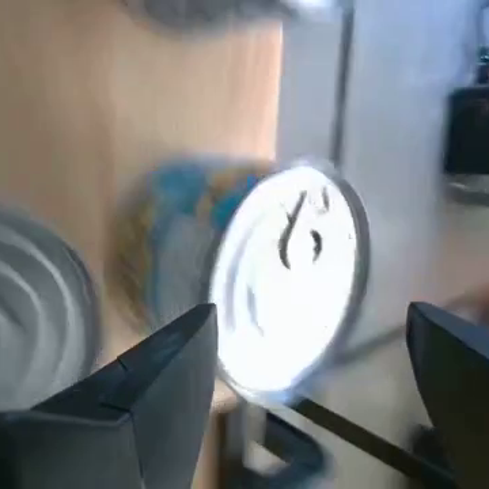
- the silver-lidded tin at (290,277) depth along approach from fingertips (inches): 1.6
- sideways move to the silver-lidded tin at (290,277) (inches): left by 0.3
